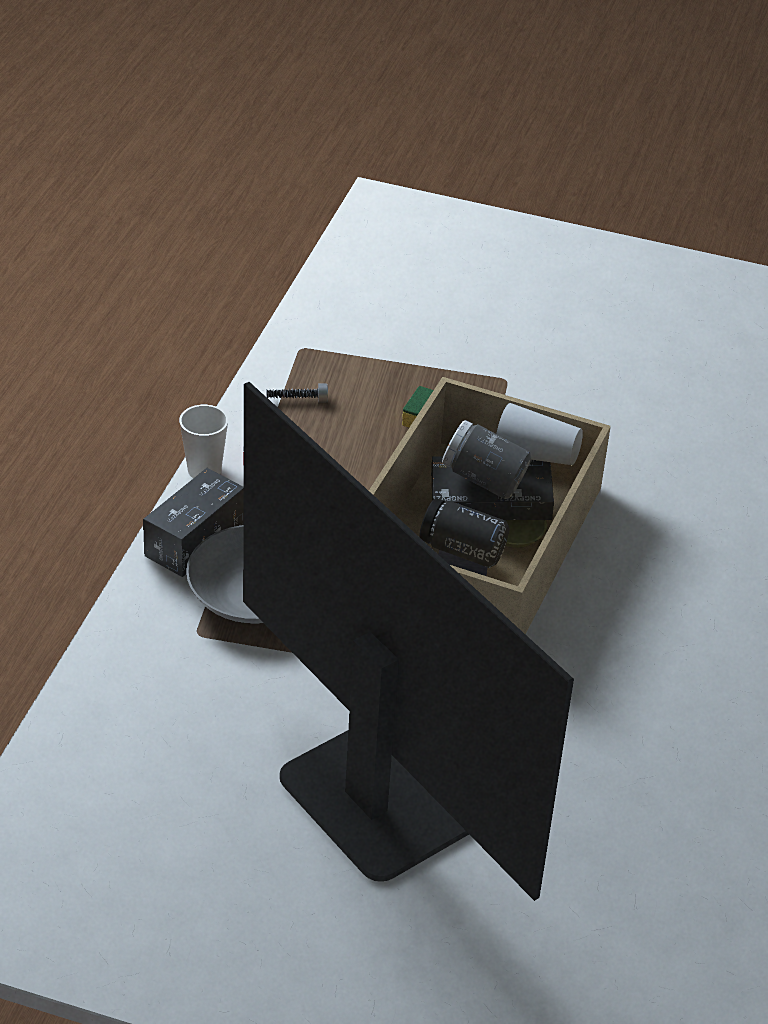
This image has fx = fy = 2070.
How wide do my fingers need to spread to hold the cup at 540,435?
0.2 feet
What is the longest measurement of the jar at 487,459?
0.4 feet
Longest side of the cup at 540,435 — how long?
0.4 feet
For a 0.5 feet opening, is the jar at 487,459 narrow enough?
yes
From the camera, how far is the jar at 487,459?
9.4 feet
